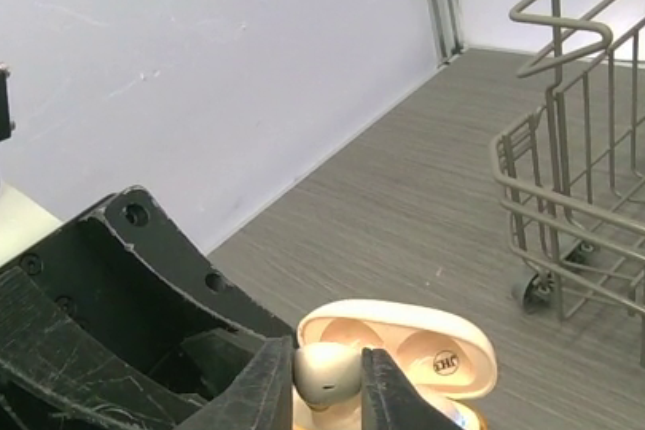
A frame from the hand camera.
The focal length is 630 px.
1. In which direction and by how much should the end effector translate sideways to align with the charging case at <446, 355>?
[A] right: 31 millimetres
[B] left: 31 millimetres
[A] right: 31 millimetres
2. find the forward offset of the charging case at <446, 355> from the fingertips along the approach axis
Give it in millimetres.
7 millimetres
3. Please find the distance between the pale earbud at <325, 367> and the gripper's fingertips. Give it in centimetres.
0.5 centimetres
